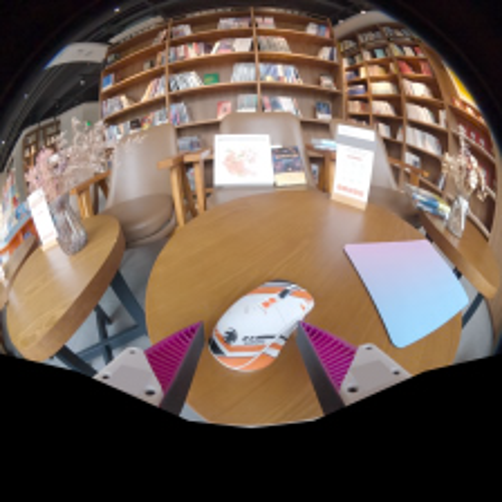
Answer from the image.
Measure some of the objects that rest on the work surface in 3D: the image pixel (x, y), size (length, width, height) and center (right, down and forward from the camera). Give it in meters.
- white orange computer mouse: [254, 330]; [0.114, 0.062, 0.034]; [0.012, 0.075, 0.190] m

